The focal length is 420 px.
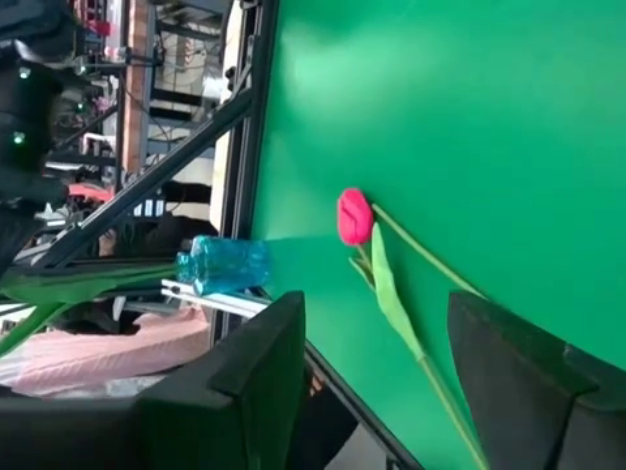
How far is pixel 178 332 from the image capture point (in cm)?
276.2

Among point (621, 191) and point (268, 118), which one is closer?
point (621, 191)

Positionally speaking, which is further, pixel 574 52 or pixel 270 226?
pixel 270 226

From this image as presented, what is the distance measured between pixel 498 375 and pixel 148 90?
69.23 inches

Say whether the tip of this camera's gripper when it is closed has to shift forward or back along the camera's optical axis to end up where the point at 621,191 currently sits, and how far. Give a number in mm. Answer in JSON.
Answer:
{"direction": "forward", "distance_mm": 69}

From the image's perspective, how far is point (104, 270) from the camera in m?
0.462

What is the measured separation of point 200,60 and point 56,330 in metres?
1.812

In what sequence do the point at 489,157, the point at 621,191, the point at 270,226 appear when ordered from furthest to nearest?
1. the point at 270,226
2. the point at 489,157
3. the point at 621,191

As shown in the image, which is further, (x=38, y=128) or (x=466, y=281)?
(x=38, y=128)

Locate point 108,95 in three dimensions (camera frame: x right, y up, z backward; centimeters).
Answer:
(-85.0, 58.1, -182.6)

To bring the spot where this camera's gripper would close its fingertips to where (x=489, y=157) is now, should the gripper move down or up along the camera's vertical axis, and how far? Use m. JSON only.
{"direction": "up", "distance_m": 0.063}

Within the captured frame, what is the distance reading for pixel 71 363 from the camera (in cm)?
244.4

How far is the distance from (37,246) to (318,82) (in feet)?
1.095

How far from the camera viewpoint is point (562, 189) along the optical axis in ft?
0.658

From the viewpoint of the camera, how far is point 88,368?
8.180 ft

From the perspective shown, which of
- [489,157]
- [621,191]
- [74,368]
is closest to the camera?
[621,191]

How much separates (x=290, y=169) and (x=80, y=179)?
2206mm

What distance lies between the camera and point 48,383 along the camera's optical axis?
95.51 inches

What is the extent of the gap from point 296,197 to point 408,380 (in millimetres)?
228

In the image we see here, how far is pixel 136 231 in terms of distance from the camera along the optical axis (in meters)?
1.871

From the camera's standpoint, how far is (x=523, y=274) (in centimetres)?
22.0

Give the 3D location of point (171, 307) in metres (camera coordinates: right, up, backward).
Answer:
(-0.824, -0.424, -2.554)

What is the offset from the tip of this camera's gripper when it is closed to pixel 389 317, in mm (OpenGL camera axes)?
(36, -41, -191)

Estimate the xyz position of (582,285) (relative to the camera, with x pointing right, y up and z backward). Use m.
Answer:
(0.128, -0.024, -0.193)

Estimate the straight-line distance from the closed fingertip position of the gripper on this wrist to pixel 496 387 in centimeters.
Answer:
3.5

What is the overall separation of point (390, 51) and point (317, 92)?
11.3 centimetres

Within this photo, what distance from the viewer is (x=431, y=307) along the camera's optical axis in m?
0.281
